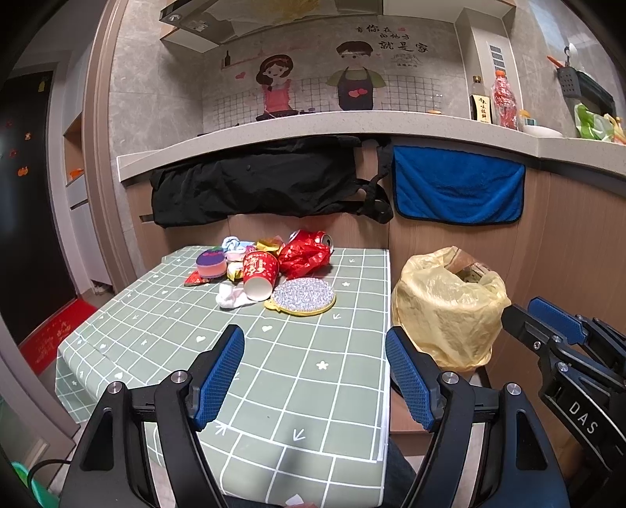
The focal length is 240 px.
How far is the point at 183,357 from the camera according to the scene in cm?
28.9

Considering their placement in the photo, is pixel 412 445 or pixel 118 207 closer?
pixel 412 445

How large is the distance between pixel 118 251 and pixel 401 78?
140.1 centimetres

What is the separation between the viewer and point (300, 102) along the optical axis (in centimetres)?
95.8

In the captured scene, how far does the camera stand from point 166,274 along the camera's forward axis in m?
0.539

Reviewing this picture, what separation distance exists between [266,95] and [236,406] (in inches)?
49.40

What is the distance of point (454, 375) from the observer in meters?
0.072

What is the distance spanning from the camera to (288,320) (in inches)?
14.25

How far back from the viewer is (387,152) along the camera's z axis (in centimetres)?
46.2

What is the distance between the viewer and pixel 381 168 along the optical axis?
45.9 centimetres

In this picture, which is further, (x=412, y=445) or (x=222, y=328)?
(x=412, y=445)

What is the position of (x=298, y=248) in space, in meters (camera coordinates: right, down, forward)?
(-0.030, -0.031, 0.471)

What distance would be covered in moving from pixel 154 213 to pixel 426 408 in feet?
2.712

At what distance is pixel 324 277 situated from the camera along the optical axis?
48.3 centimetres

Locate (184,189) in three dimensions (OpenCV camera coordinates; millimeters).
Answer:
(-381, -220, 613)

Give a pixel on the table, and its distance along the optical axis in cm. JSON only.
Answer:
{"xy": [282, 390], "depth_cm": 24.7}

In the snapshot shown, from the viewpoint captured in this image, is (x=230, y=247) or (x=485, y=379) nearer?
(x=230, y=247)

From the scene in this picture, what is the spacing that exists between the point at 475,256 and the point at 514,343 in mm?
342
